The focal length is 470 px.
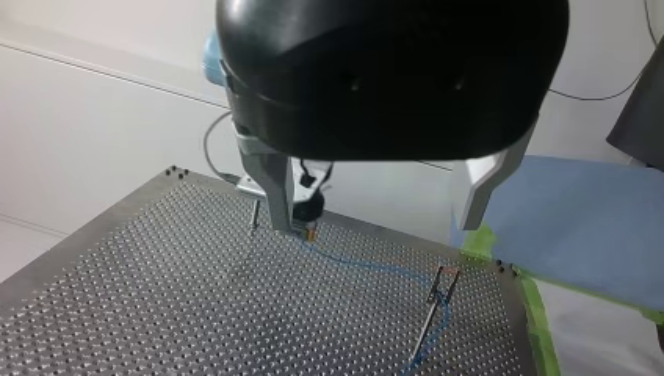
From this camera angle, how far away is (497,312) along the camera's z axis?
88.7cm

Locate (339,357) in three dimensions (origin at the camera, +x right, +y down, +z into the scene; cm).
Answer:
(0.2, 22.4, 68.8)

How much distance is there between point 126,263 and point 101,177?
110.7cm

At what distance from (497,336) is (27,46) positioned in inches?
65.45

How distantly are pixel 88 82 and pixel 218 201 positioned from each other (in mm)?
870

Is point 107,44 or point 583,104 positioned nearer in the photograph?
point 583,104

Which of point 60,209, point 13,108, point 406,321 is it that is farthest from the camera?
point 60,209

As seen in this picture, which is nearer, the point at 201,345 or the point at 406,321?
the point at 201,345

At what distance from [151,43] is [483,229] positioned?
1354mm

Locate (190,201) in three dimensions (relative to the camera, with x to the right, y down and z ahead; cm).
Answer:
(-30.5, -0.3, 98.6)

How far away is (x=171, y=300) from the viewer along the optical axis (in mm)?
712

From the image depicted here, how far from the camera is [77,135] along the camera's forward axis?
165.7cm

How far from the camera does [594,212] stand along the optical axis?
51.25 inches

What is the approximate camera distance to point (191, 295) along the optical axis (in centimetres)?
73.1

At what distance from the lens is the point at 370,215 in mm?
1575

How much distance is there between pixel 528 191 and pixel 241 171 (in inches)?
35.51

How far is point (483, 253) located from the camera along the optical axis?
1088mm

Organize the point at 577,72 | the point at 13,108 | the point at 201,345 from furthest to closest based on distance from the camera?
the point at 13,108
the point at 577,72
the point at 201,345

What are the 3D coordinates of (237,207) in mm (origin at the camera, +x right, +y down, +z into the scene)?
(-213, 10, 1010)

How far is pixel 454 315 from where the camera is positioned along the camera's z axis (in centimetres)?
84.8

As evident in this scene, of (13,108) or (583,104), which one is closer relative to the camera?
(583,104)

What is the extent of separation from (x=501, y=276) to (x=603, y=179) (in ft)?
1.933

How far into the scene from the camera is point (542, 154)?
1.600m
